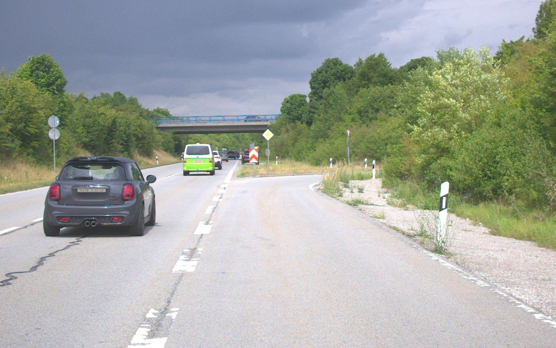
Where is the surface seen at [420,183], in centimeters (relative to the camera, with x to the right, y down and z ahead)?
(531, 34, 3801)

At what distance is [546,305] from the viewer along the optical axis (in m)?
10.0

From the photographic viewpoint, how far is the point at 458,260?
13.7m

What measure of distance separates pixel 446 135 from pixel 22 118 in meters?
33.4

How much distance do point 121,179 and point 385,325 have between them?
29.1 ft

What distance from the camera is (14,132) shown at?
186 ft

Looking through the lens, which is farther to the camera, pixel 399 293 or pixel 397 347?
pixel 399 293

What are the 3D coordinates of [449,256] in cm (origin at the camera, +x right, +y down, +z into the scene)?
(239, 114, 1423)

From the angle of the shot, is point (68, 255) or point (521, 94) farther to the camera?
point (521, 94)

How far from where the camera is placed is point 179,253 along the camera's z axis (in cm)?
1452

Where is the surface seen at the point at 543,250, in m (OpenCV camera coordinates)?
(4.52, 1.29, 17.36)

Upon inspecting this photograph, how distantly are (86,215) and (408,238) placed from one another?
5342mm

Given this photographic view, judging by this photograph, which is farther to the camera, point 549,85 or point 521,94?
point 521,94

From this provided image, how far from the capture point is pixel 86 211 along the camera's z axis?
54.9ft

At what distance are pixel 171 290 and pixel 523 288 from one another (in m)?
3.90

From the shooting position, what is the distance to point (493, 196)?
28169 millimetres

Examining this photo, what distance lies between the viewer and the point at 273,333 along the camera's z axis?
8284 millimetres

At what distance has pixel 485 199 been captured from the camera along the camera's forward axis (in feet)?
93.7

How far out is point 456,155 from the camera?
106ft

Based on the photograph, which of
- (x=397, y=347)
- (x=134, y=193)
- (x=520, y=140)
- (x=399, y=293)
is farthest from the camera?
(x=520, y=140)

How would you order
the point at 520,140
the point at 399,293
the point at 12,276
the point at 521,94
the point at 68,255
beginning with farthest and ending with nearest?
the point at 521,94, the point at 520,140, the point at 68,255, the point at 12,276, the point at 399,293

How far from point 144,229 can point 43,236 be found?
174cm

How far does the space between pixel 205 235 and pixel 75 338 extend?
30.8 feet
